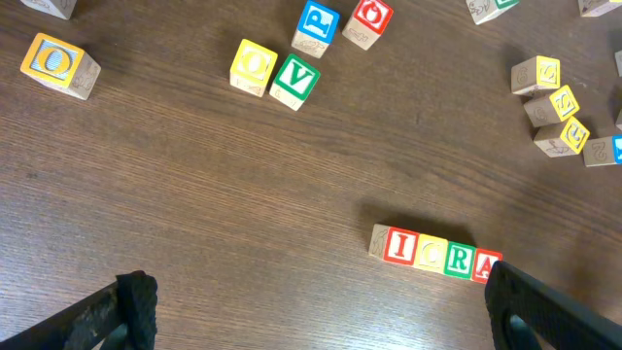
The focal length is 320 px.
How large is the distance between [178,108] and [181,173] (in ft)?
0.18

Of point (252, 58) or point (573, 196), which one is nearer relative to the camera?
point (252, 58)

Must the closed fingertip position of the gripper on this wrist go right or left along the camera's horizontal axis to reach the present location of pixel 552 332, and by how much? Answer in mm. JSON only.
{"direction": "right", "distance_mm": 50}

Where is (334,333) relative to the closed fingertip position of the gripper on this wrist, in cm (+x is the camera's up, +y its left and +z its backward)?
(-10.9, -2.2, -18.8)

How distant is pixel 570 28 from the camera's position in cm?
37.7

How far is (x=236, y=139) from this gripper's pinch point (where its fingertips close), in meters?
0.20

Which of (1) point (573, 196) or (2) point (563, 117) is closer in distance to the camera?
(2) point (563, 117)

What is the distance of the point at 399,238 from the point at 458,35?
230mm

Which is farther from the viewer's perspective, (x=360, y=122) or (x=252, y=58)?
(x=360, y=122)

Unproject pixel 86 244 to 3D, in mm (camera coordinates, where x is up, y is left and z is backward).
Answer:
(-53, 172, -240)

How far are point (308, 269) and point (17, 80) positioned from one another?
0.892ft

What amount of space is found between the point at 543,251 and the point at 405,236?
0.632ft

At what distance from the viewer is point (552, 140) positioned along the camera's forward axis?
33.1cm

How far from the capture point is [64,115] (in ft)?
0.79

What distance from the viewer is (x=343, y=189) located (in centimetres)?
29.4

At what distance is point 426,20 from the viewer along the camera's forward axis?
1.076 ft

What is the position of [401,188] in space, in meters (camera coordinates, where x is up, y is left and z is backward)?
(-0.012, -0.088, -0.308)

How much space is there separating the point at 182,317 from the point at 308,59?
0.25m

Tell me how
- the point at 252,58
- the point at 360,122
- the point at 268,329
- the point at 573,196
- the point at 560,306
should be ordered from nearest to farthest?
the point at 560,306 < the point at 252,58 < the point at 268,329 < the point at 360,122 < the point at 573,196

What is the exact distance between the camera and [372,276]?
29.5cm

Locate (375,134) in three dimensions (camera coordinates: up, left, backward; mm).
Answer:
(40, -62, -305)

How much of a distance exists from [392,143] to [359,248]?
0.348 feet

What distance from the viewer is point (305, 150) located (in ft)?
0.94

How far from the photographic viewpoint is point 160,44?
0.26 meters

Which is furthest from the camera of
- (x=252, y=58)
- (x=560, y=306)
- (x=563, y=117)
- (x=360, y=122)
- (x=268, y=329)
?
(x=563, y=117)

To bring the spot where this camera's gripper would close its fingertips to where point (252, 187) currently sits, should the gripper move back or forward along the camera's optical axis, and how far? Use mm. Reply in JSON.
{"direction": "forward", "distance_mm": 178}

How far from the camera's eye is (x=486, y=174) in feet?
1.09
